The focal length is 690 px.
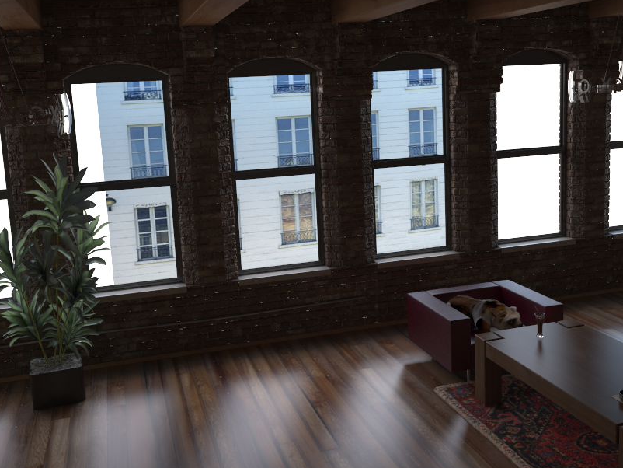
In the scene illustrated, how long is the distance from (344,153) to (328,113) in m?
0.44

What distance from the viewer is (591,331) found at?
5.40 meters

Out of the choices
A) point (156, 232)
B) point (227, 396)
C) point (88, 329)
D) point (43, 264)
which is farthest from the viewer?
point (156, 232)

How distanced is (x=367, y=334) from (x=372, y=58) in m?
2.80

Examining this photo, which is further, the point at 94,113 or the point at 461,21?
the point at 461,21

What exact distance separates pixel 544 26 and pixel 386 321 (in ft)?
11.7

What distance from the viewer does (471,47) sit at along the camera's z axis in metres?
6.98

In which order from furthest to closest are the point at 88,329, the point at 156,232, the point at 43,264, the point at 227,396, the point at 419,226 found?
1. the point at 419,226
2. the point at 156,232
3. the point at 88,329
4. the point at 227,396
5. the point at 43,264

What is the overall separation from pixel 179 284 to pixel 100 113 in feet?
5.89

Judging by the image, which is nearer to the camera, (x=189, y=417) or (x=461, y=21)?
(x=189, y=417)

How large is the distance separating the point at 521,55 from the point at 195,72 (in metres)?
3.61

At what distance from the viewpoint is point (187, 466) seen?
481 cm

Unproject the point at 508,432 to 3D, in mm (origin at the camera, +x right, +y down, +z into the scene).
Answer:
(1405, 1413, 5014)

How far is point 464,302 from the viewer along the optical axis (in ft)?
20.2

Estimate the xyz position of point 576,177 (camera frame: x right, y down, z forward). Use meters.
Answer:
(3.00, -0.64, 7.79)

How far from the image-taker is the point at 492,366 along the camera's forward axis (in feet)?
17.7

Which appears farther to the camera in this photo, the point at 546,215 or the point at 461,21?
the point at 546,215

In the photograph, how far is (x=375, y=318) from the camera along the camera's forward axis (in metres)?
7.34

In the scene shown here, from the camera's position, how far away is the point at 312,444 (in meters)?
5.02

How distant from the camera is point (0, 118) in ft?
12.0

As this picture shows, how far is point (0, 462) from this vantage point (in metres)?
4.97

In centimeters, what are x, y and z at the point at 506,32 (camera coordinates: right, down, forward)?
(205, -211, 712)

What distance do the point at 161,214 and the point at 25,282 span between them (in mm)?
1419
